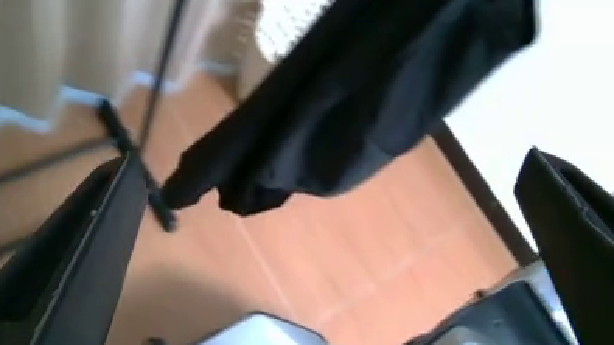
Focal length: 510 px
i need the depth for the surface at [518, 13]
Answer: 0.391 meters
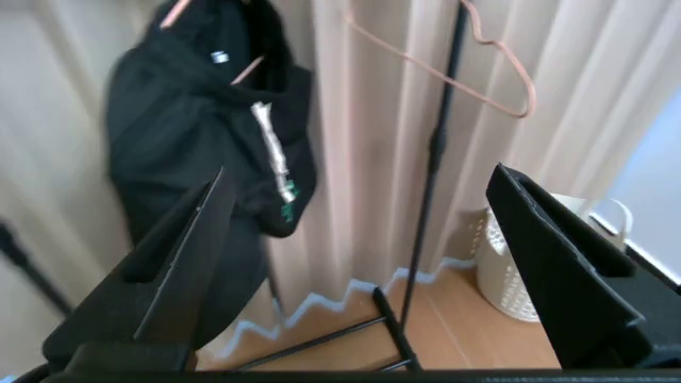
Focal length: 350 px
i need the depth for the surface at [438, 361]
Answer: 1.131 meters
